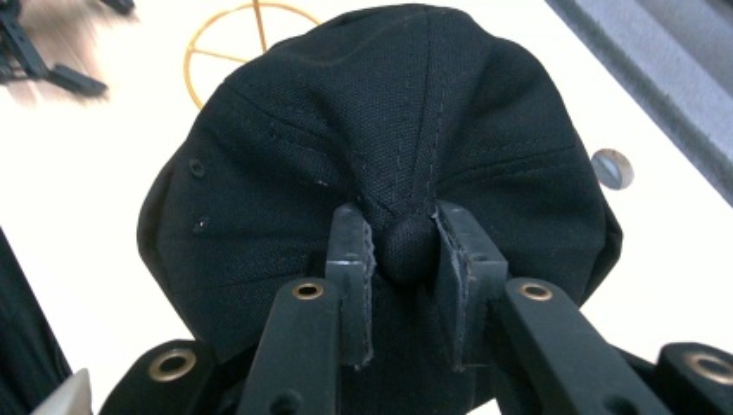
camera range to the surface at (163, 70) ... 36 cm
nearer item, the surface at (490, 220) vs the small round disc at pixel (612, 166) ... the surface at (490, 220)
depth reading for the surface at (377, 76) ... 11 cm
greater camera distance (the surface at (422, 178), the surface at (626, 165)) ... the surface at (626, 165)
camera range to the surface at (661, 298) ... 36 cm
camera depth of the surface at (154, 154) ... 34 cm
